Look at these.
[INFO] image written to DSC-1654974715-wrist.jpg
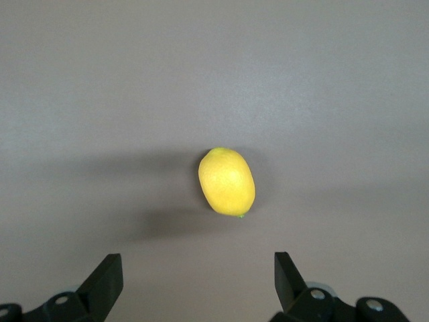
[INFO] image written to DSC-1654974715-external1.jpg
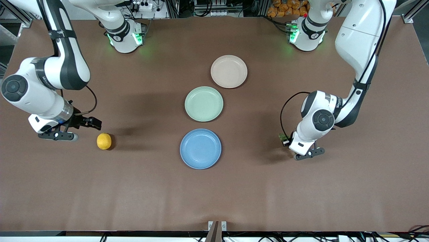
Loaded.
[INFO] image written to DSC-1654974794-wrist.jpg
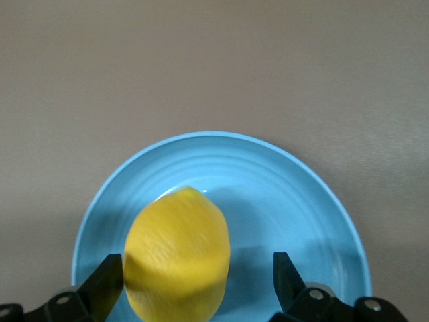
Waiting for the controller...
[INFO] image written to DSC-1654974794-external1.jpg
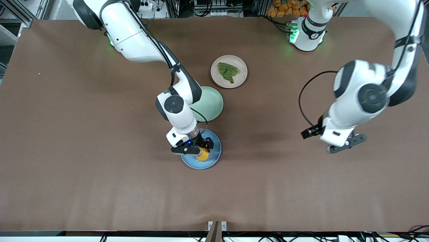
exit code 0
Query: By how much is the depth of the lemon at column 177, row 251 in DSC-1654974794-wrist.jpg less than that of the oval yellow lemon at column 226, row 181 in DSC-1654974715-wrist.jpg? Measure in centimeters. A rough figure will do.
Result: 15
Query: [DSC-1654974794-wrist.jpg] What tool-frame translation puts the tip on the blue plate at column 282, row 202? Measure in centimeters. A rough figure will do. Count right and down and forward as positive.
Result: [6, -3, 1]
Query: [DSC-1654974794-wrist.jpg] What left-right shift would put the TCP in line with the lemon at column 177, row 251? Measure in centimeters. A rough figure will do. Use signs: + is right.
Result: -1
